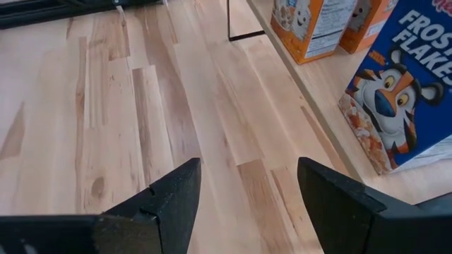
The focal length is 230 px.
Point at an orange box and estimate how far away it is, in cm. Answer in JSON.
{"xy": [309, 21], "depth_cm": 19.8}
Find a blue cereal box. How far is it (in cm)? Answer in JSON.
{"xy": [396, 101], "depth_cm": 14.3}
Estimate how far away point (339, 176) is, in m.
0.082
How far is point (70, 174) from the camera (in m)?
0.334
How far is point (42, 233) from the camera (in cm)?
3.6
